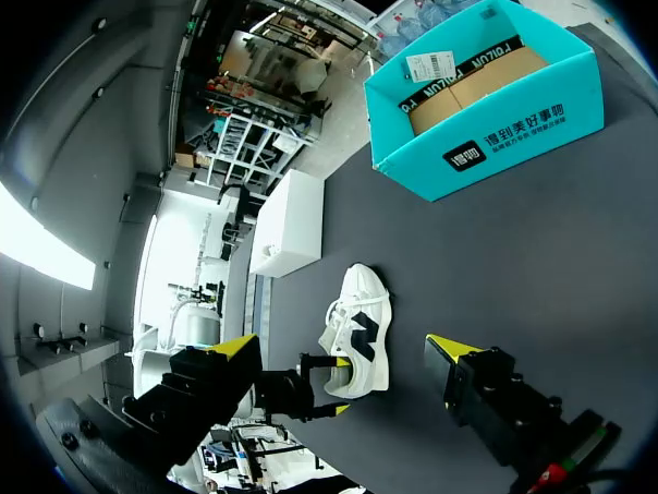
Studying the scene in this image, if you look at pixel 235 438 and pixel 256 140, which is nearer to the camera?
pixel 235 438

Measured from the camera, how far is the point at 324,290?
680mm

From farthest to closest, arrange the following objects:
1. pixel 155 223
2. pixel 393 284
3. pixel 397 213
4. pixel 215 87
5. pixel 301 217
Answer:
pixel 155 223 → pixel 215 87 → pixel 301 217 → pixel 397 213 → pixel 393 284

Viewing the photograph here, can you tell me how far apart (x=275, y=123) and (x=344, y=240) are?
3.17m

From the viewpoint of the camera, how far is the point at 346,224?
653 mm

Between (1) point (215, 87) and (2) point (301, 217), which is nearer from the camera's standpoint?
(2) point (301, 217)

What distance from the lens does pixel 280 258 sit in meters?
0.74

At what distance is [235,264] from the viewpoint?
7.383 feet

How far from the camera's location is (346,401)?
483 millimetres

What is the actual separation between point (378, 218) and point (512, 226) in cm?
32.1

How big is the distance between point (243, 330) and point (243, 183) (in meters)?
3.71

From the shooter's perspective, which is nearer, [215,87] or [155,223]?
[215,87]

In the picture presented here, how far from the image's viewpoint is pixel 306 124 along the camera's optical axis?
3198 millimetres

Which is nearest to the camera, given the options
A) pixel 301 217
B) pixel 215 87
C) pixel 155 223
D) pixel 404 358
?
pixel 404 358

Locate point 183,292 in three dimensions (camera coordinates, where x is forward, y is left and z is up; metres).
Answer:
(1.525, 1.159, -0.348)

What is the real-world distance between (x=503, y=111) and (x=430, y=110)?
297 millimetres

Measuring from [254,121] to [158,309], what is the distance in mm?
3679

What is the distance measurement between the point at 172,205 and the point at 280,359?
14.818 ft

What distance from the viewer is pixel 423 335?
1.200ft

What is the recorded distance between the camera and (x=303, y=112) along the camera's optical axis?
3.24 metres

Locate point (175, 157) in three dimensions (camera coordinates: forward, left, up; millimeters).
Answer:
(3772, 3248, 1897)

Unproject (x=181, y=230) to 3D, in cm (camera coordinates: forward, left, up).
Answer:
(388.3, 295.5, 34.9)

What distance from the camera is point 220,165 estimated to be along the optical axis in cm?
432.3
